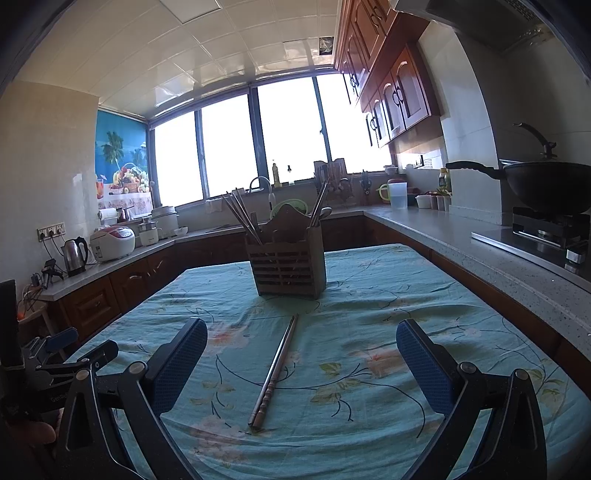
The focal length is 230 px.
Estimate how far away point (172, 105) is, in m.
1.740
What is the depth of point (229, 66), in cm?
142.5
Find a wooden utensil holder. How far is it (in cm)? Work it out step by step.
Position in the image: (284, 267)
Edges: (252, 270), (324, 261)
Apparent size = √((324 − 252)² + (270 − 261)²) = 73 px
Actual size ≈ 14.4 cm
Depth = focal length × actual size ÷ apparent size = 230 × 14.4 ÷ 73 = 45.4 cm
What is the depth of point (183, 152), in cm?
194.9
